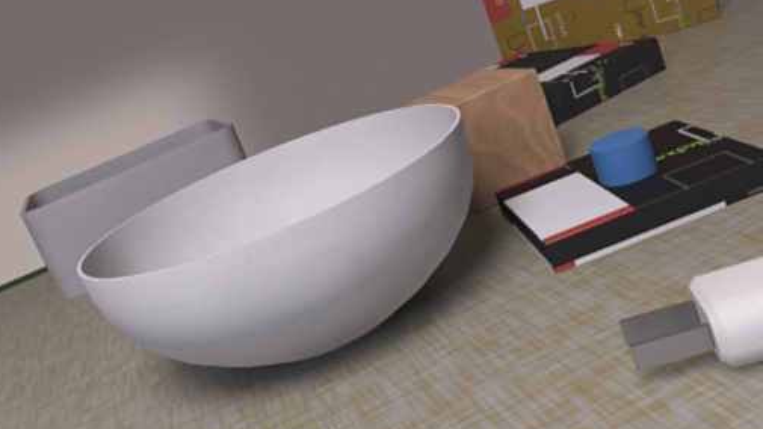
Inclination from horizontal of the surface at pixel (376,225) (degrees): 83 degrees
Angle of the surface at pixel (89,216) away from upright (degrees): 0 degrees
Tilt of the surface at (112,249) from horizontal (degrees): 88 degrees
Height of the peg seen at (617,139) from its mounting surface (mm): 13 millimeters
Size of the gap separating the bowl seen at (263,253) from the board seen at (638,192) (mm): 20 millimeters
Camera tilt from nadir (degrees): 74 degrees
